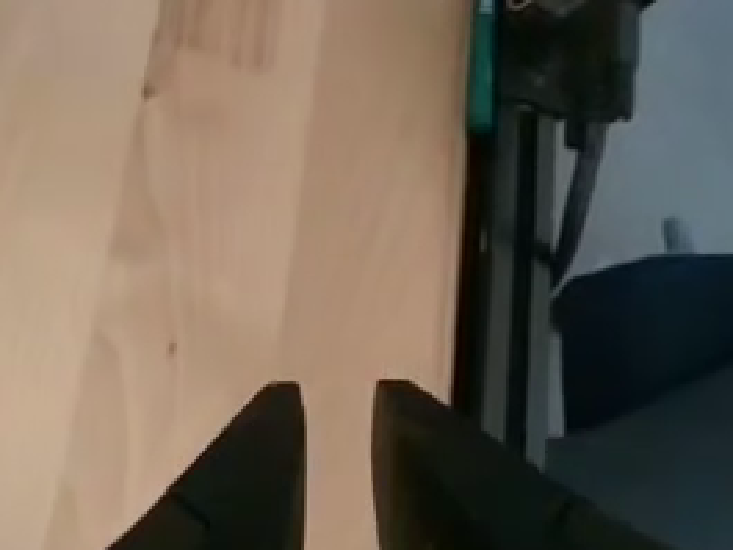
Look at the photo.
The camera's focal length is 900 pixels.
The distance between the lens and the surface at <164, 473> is 20.8 cm.
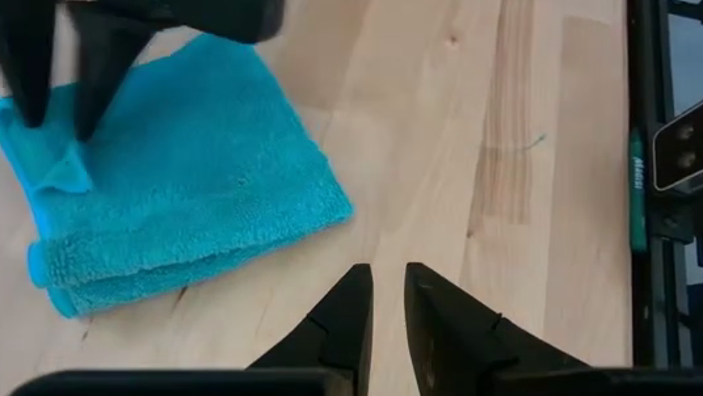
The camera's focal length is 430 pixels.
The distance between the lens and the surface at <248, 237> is 20.6 cm.
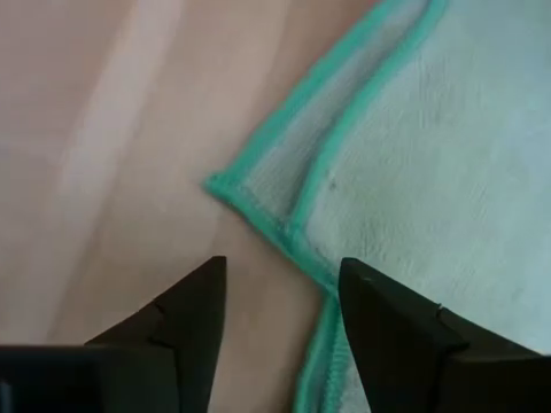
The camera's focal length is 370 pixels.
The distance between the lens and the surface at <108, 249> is 9.8 cm.
